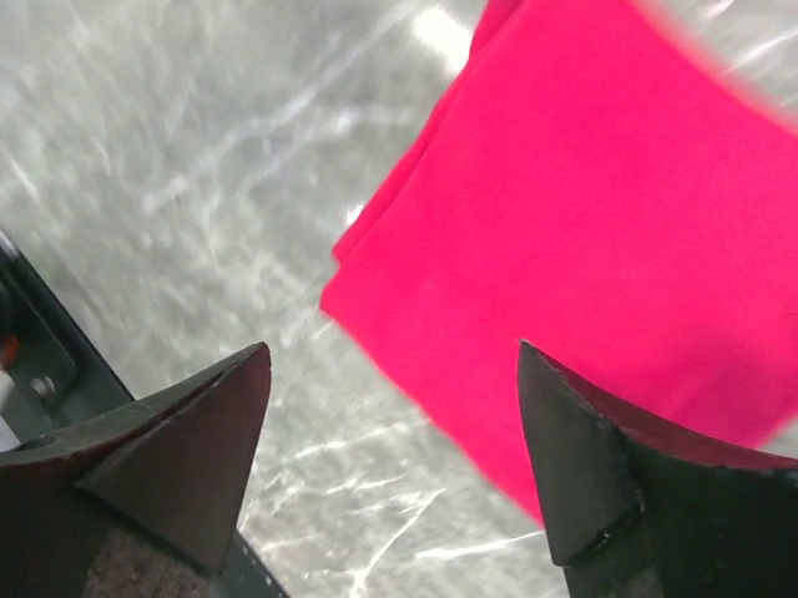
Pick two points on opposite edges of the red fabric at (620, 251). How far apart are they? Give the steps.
Actual size ≈ 21.1 cm
Opposite edges: (463, 447), (743, 100)
Size in pixels = √((743 - 463)² + (447 - 100)²) = 446 px
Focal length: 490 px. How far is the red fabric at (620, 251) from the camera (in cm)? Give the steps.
Depth = focal length · actual size / size in pixels = 490 · 21.1 / 446 = 23.2 cm
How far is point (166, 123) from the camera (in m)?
0.327
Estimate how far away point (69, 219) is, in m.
0.372
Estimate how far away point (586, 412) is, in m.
0.092
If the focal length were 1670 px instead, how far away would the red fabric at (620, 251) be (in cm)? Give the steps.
Depth = focal length · actual size / size in pixels = 1670 · 21.1 / 446 = 79.0 cm
